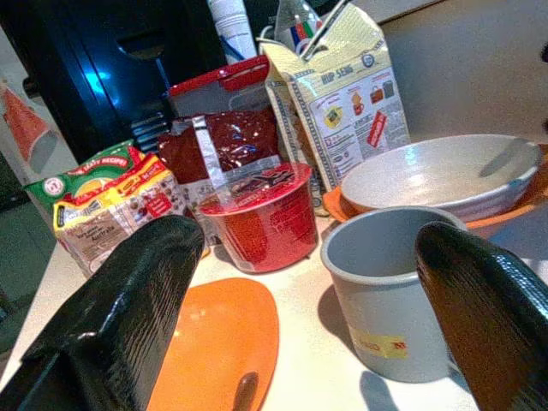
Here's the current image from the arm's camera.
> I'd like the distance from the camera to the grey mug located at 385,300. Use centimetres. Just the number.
17.4
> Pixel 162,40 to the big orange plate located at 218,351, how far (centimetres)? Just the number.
45.3
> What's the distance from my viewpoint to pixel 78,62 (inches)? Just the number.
18.7
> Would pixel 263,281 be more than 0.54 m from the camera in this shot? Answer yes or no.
No.
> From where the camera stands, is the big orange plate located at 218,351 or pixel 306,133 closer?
big orange plate located at 218,351
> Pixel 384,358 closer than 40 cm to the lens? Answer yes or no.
Yes.
